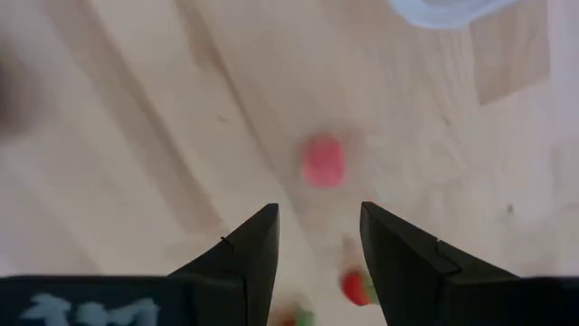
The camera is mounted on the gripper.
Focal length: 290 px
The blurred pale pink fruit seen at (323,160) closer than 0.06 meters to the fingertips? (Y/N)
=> N
